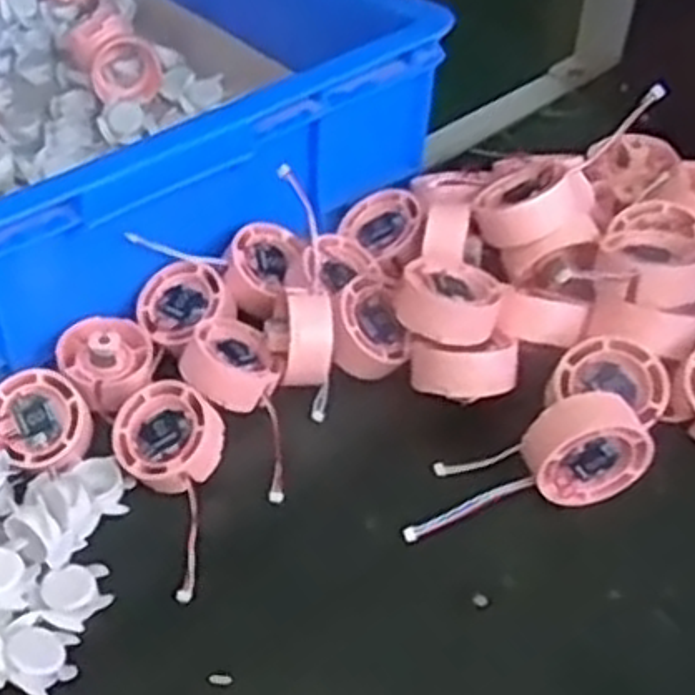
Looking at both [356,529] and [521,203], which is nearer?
[356,529]

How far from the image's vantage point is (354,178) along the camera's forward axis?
0.697 m

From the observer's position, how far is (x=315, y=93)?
63.8 cm

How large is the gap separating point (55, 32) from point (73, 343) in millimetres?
431

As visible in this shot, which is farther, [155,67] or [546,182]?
[155,67]

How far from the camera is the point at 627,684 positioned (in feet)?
1.533

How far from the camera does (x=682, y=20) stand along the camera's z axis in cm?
74.1

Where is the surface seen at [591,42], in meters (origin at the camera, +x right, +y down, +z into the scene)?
(0.169, -0.216, 0.848)

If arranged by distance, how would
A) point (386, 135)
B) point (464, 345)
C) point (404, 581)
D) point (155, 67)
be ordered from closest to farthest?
point (404, 581)
point (464, 345)
point (386, 135)
point (155, 67)

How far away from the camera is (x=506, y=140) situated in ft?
2.613

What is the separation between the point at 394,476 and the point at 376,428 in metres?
0.036

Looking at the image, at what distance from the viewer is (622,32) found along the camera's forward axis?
2.694ft

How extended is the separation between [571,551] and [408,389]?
131mm

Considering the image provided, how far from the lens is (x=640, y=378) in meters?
0.565

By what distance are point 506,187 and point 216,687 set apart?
33.8 centimetres

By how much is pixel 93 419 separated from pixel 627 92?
44.6cm

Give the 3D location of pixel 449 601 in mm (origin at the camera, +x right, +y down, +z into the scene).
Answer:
(47, 119, 499)

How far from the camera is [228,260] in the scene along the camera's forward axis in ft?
2.064

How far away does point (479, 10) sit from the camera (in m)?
1.252

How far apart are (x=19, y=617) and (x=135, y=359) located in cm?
18.0

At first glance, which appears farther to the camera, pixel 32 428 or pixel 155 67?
pixel 155 67

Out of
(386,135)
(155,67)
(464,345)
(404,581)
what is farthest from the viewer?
(155,67)

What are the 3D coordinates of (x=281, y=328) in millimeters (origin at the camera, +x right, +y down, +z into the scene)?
(-37, -9, 582)
